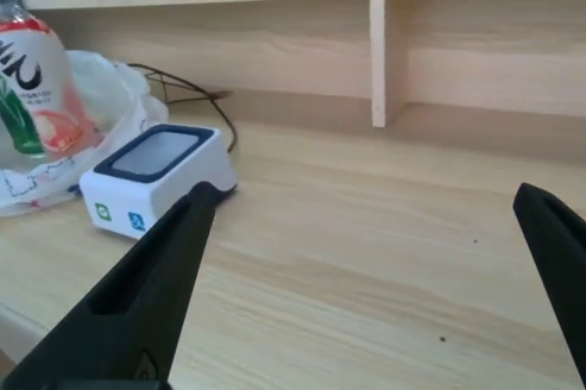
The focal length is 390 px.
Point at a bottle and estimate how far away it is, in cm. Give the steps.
Pixel: (24, 45)
Edge pixels: (15, 93), (69, 61)
Size in pixels = √((69 - 15)² + (93 - 61)²) = 63 px
Real size ≈ 6.7 cm
Depth = focal length × real size / size in pixels = 390 × 6.7 / 63 = 41.5 cm
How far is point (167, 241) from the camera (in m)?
0.098
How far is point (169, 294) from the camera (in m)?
0.088
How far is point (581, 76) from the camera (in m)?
0.474
